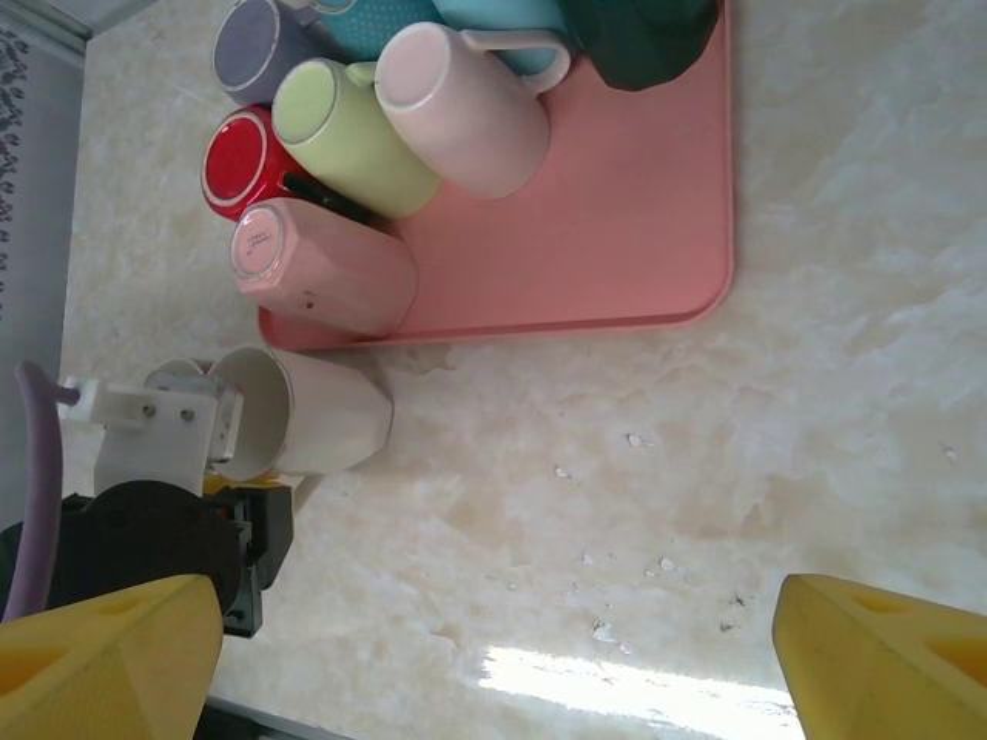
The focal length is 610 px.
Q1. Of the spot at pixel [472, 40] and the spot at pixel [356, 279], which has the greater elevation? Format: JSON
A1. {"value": "spot at pixel [472, 40]"}

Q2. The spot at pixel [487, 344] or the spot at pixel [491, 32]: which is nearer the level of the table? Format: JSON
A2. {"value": "spot at pixel [487, 344]"}

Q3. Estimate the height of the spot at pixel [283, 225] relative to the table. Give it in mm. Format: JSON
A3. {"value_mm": 113}

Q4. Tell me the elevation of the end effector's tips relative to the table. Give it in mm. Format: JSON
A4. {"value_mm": 274}

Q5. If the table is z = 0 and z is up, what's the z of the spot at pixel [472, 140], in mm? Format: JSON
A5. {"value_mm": 67}

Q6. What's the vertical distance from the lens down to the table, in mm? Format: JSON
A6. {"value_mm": 360}

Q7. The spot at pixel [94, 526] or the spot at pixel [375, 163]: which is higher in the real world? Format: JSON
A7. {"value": "spot at pixel [94, 526]"}

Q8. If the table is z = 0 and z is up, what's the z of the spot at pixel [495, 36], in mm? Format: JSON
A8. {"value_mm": 78}

